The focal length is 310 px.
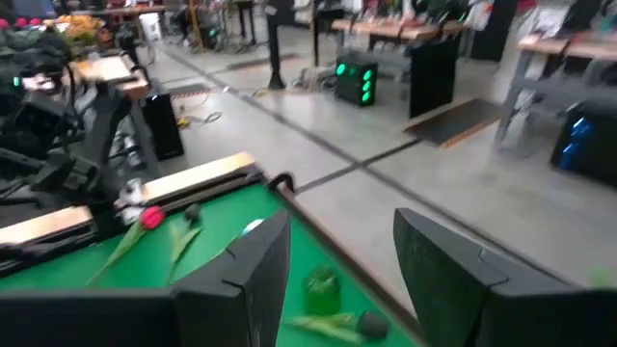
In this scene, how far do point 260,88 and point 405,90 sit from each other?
1.883 meters

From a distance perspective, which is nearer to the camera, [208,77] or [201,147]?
[201,147]

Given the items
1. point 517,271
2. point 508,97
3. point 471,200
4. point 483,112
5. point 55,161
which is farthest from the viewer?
point 483,112

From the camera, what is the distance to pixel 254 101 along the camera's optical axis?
3871 mm

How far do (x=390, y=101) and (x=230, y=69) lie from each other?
275.9 centimetres

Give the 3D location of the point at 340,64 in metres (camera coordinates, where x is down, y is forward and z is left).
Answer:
(-1.236, 3.617, -0.386)

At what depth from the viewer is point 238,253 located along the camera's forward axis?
0.235 feet

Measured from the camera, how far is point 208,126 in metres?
3.269

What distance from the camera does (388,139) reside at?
287.5cm

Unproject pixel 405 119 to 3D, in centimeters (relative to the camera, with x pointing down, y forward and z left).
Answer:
(-53.6, 323.6, -101.4)

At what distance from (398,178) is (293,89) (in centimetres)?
236.6

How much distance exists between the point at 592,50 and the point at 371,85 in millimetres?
1858

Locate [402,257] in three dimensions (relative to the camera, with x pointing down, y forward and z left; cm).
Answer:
(2.7, 9.6, -2.9)

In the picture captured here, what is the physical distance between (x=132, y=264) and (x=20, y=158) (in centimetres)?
27.8

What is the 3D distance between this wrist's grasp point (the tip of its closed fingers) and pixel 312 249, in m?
0.545

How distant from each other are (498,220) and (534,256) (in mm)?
301

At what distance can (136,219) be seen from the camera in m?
0.696

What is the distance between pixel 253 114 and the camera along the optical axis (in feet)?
11.507

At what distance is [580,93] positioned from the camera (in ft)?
7.425

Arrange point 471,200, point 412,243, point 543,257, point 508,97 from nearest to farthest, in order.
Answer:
1. point 412,243
2. point 543,257
3. point 471,200
4. point 508,97

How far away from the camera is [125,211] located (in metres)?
0.701

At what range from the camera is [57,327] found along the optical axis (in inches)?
1.35

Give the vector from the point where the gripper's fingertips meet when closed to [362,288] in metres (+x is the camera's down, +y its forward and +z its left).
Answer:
(0.190, 0.443, -0.088)

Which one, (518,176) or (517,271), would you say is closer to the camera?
(517,271)

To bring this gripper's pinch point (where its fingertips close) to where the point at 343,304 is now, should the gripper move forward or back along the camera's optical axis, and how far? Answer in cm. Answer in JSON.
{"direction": "forward", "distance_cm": 41.8}

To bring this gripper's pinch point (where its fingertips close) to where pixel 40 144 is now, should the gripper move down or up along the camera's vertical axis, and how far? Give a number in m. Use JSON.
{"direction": "up", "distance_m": 0.058}

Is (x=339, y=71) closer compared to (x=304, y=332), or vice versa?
(x=304, y=332)
